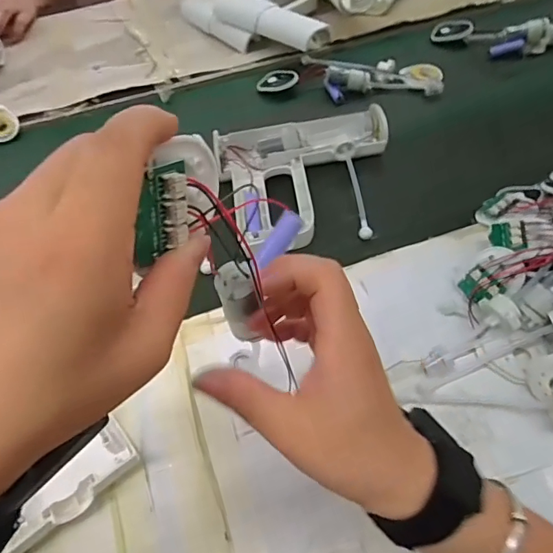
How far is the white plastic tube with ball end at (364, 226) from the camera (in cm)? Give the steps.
Opposite edges: (347, 158), (367, 240)
Physical span ≈ 9.7 cm
Apparent span = √((367 − 347)² + (240 − 158)²) = 84 px
Focal length ≈ 480 px
Distance from the camera = focal length × physical span / apparent span = 480 × 9.7 / 84 = 55.4 cm
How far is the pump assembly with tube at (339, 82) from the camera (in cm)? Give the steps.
Opposite edges: (258, 81), (443, 89)
Physical span ≈ 26.5 cm
Apparent span = √((443 − 258)² + (89 − 81)²) = 185 px
Distance from the camera = focal length × physical span / apparent span = 480 × 26.5 / 185 = 68.8 cm
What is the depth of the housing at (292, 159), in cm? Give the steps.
Opposite edges: (212, 141), (388, 141)
Physical span ≈ 20.8 cm
Apparent span = 388 − 212 = 176 px
Distance from the camera = focal length × physical span / apparent span = 480 × 20.8 / 176 = 56.7 cm
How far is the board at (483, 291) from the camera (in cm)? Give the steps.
Opposite edges: (494, 272), (467, 300)
Physical span ≈ 3.6 cm
Apparent span = √((494 − 467)² + (300 − 272)²) = 39 px
Distance from the camera = focal length × physical span / apparent span = 480 × 3.6 / 39 = 44.3 cm
